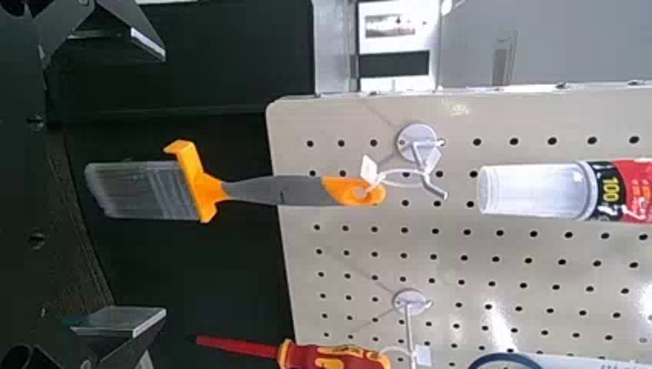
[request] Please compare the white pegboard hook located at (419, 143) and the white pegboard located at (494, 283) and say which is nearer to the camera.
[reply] the white pegboard hook
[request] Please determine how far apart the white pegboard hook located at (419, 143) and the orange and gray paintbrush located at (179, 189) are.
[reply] 7.7 inches
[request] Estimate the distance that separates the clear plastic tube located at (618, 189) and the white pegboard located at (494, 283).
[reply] 7.0 inches
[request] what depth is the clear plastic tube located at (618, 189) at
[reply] 7.0 inches
